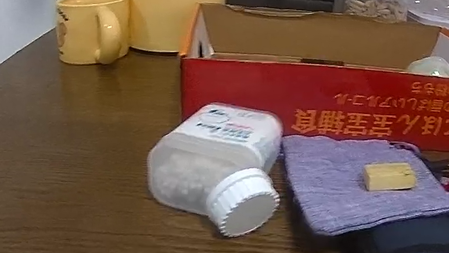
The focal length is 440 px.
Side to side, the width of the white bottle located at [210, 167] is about 0.072 meters.
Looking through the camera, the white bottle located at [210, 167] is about 0.249 meters away.
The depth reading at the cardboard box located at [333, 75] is 0.321 meters.
